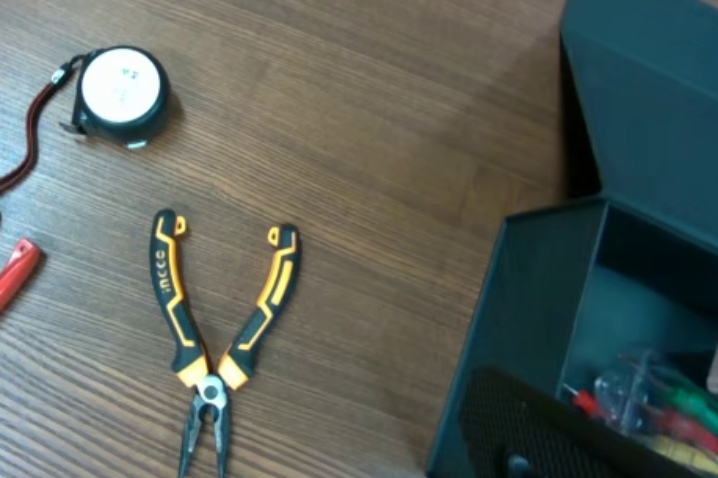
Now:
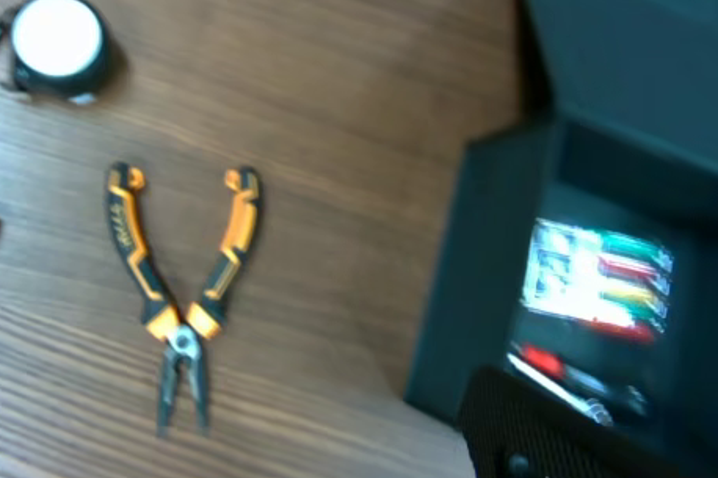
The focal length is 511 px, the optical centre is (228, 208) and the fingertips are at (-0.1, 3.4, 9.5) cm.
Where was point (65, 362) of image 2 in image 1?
[93, 400]
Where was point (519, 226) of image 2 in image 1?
[564, 299]
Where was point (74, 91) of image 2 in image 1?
[130, 138]
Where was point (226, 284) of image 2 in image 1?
[258, 337]
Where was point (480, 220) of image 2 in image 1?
[519, 295]
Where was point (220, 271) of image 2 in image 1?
[254, 324]
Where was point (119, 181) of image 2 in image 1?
[165, 227]
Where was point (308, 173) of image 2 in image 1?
[346, 234]
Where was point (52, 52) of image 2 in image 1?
[114, 100]
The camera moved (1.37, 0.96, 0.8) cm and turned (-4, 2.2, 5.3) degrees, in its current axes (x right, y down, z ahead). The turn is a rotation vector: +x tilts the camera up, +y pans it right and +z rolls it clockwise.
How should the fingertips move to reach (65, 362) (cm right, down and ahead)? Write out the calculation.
In image 1: (93, 400)
Lens distortion: small
With the camera's turn undone = (93, 400) rotated by (4, -2.2, -5.3) degrees = (92, 374)
Shift in x = 92 − 65 = 27 px
Pixels from centre = 92 − 228 = -136 px
Depth = (focal length × move right − pixels from centre × move ahead) / shift = (511 × 1.37 − (-136) × 0.8) / 27 = (700.07 − (-108.8)) / 27 = 808.87 / 27 = 30.0 cm
Right of the camera = (x − centre x) × depth / focal length = (65 − 228) × 30.0 / 511 = -9.6 cm
Down from the camera = (y − centre y) × depth / focal length = (362 − 208) × 30.0 / 511 = 9.0 cm
From the fingertips = (right, down, depth) − fingertips = (-9.6, 9.0, 30.0) − (-0.1, 3.4, 9.5) = (-9.5, 5.6, 20.5) cm
Between the fingers? no
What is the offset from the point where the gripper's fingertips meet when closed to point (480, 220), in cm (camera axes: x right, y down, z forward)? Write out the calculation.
In image 1: (519, 295)
Lens distortion: small
With the camera's turn undone = (519, 295) rotated by (4, -2.2, -5.3) degrees = (496, 232)
Shift in x = 496 − 480 = 16 px
Pixels from centre = 496 − 228 = 268 px
Depth = (focal length × move right − pixels from centre × move ahead) / shift = (511 × 1.37 − 268 × 0.8) / 16 = (700.07 − 214.4) / 16 = 485.67 / 16 = 30.4 cm
Right of the camera = (x − centre x) × depth / focal length = (480 − 228) × 30.4 / 511 = 15.0 cm
Down from the camera = (y − centre y) × depth / focal length = (220 − 208) × 30.4 / 511 = 0.7 cm
From the fingertips = (right, down, depth) − fingertips = (15.0, 0.7, 30.4) − (-0.1, 3.4, 9.5) = (15.1, -2.7, 20.9) cm
Between the fingers? no
